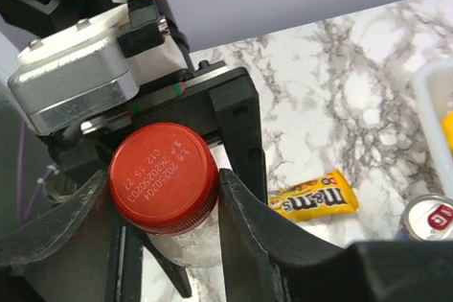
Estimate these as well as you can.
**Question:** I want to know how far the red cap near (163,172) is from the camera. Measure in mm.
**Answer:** Approximately 132 mm

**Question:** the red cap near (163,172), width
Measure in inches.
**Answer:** Approximately 1.5 in

